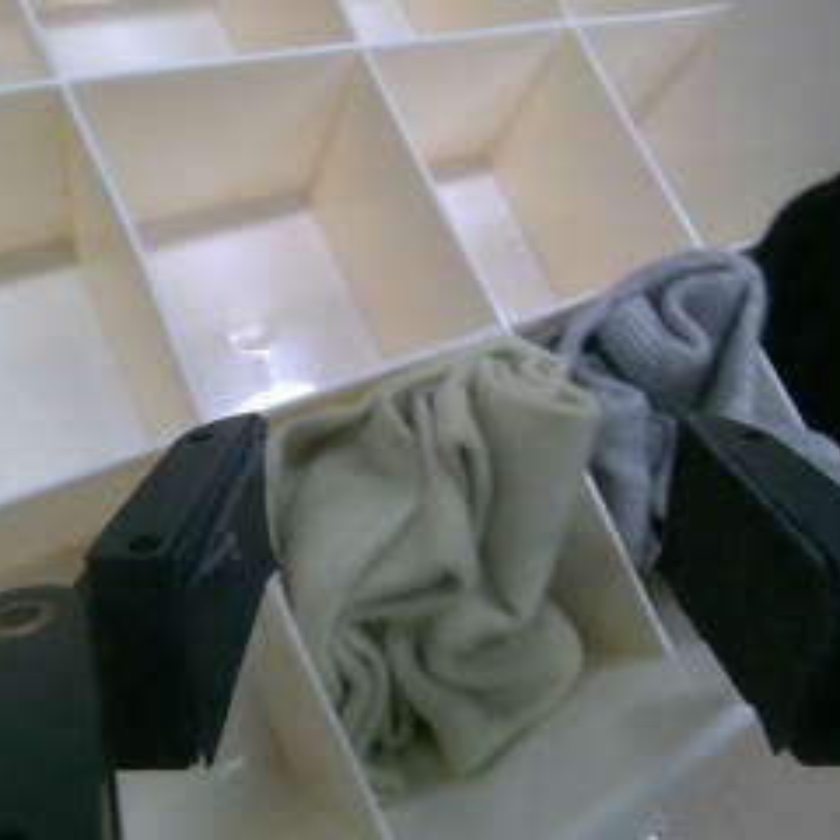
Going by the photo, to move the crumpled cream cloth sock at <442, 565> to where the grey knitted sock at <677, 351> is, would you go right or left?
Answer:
right
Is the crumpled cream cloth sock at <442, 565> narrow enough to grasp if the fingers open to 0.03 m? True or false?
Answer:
false
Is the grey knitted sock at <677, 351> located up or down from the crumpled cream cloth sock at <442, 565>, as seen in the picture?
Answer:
up
